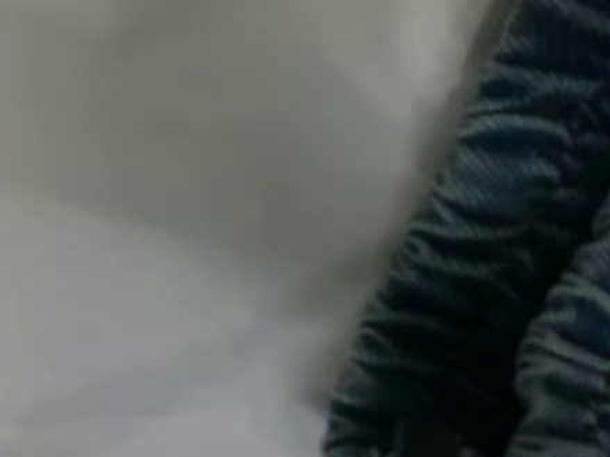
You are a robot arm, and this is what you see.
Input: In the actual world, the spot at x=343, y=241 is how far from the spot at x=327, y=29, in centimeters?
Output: 3.2 centimeters
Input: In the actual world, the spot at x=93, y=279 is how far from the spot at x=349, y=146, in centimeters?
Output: 4.4 centimeters
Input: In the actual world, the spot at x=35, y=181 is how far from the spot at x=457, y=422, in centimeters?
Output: 7.5 centimeters
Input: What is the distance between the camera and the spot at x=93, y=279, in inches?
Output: 5.1 inches
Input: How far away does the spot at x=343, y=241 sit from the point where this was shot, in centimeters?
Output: 13.4 centimeters
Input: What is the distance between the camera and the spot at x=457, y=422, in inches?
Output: 5.4 inches
